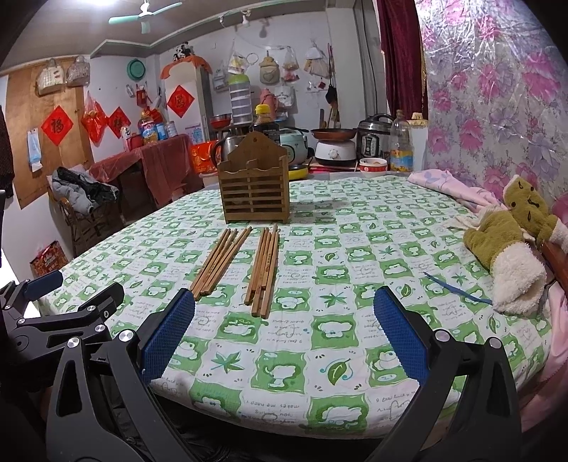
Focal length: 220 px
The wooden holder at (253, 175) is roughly 0.15 m across.
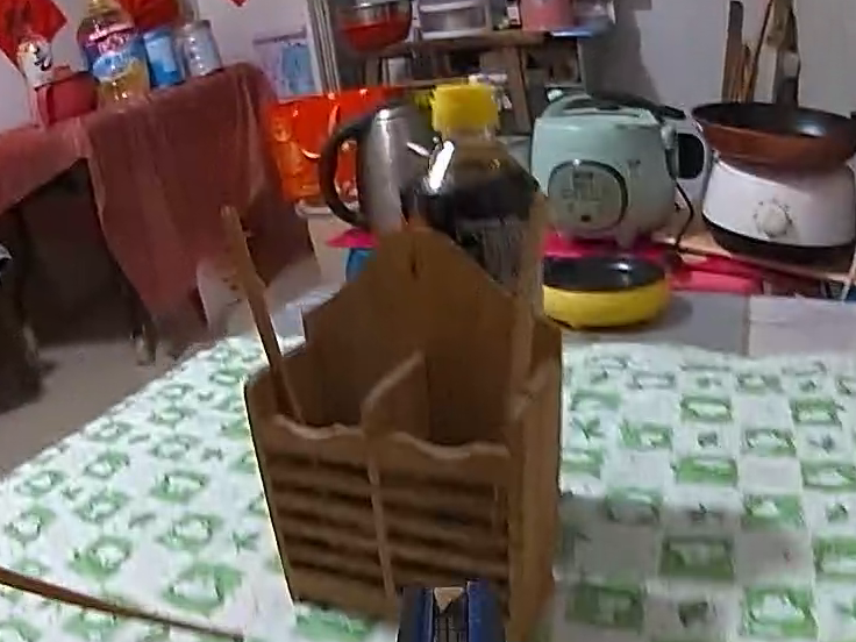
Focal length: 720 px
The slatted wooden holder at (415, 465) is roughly 0.15 m across.
